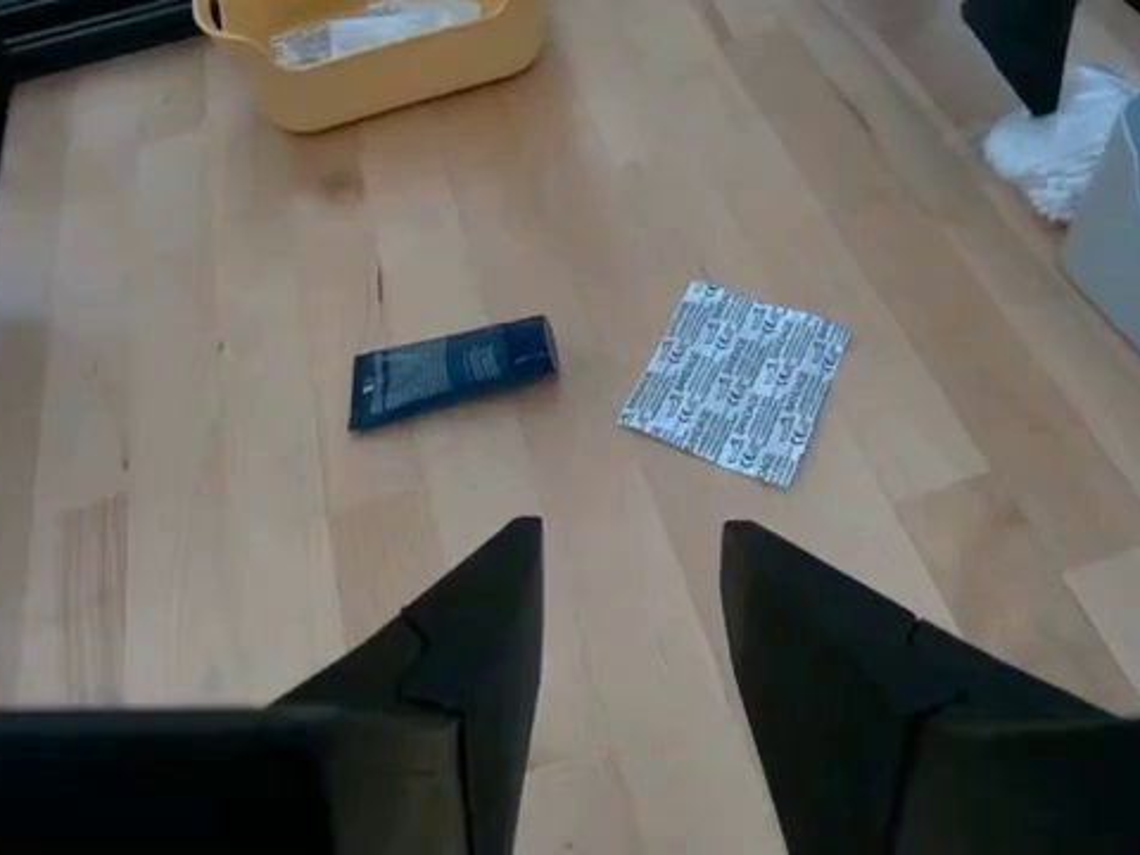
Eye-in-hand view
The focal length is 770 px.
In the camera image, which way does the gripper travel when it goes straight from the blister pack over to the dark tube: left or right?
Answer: Left
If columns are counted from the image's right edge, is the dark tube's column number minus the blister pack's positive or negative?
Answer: Positive
